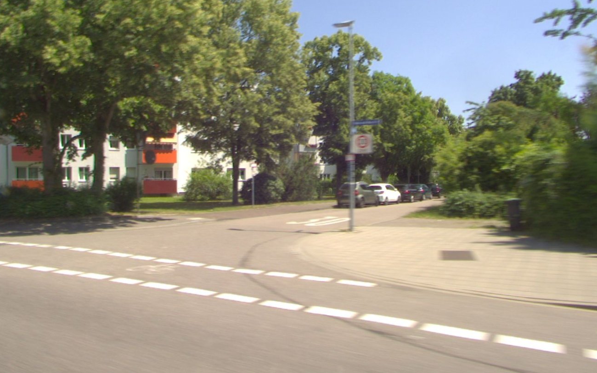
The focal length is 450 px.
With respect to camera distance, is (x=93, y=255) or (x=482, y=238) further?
(x=482, y=238)

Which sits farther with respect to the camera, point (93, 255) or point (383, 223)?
point (383, 223)

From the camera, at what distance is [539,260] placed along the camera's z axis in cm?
865

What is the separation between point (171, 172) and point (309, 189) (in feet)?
50.0

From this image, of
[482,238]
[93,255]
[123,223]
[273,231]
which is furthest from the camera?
[123,223]

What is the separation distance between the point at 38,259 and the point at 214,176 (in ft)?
90.8

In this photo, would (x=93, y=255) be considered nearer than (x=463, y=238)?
Yes

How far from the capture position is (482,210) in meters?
19.1

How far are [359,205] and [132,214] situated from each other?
14.6 metres

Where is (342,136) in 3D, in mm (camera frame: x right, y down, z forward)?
(3426, -3775, 35298)

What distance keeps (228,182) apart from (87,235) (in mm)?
23334

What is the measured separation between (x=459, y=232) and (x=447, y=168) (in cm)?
803

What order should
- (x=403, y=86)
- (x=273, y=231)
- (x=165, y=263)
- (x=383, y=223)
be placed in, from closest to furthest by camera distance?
1. (x=165, y=263)
2. (x=273, y=231)
3. (x=383, y=223)
4. (x=403, y=86)

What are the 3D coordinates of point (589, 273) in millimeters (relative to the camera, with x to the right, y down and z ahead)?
(4647, 1336, 7461)

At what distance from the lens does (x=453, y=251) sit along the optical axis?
10.1 metres

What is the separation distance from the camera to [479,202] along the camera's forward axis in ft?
63.2

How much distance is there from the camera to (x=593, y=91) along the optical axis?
422 inches

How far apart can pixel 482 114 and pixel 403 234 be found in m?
17.8

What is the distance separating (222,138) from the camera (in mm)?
30779

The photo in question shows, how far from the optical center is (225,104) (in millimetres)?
24936

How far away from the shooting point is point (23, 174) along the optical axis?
3621cm

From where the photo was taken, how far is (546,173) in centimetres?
1209

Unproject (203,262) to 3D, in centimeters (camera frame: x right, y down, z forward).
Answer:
(-187, 144, 879)
